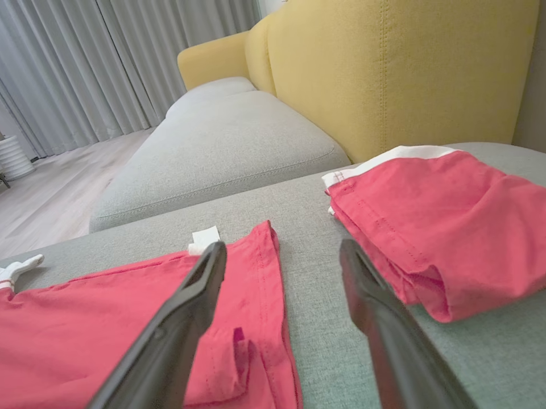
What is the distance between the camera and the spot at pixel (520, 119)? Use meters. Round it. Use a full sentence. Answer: The depth of the spot at pixel (520, 119) is 0.53 m.
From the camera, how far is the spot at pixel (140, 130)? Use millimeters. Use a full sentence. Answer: The spot at pixel (140, 130) sits 3482 mm from the camera.
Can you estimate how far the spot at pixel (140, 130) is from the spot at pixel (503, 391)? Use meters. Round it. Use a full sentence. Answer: distance from the spot at pixel (503, 391) to the spot at pixel (140, 130) is roughly 3.90 m
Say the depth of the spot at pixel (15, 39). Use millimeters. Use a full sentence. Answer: The spot at pixel (15, 39) sits 2915 mm from the camera.
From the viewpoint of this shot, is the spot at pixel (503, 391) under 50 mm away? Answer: No
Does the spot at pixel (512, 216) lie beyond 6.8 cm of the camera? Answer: Yes
